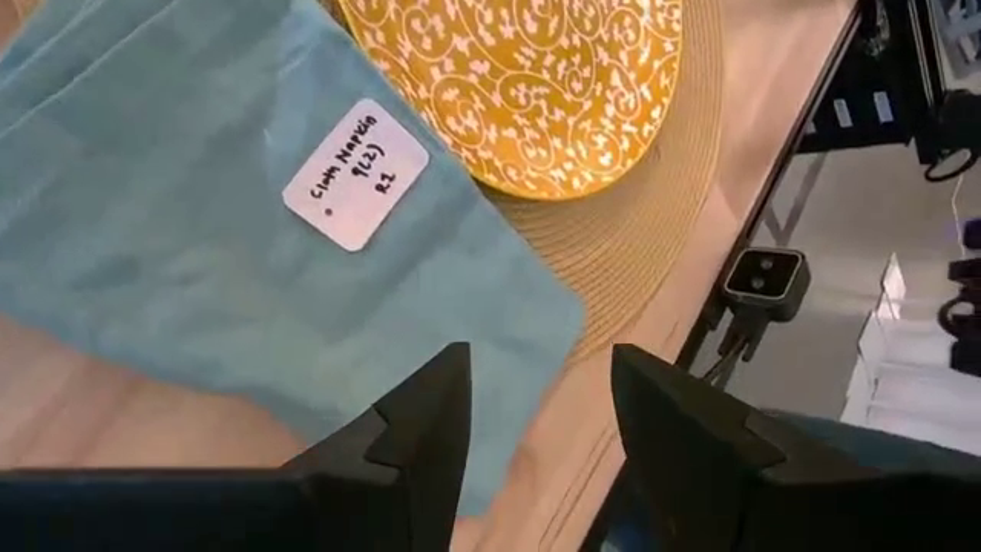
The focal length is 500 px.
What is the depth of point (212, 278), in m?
0.173
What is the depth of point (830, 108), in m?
0.657
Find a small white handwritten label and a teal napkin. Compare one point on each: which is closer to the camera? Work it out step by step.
Small white handwritten label: at (356, 177), depth ≈ 19.5 cm
Teal napkin: at (175, 98), depth ≈ 16.2 cm
Depths: 16.2 < 19.5
Answer: teal napkin
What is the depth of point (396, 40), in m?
0.205
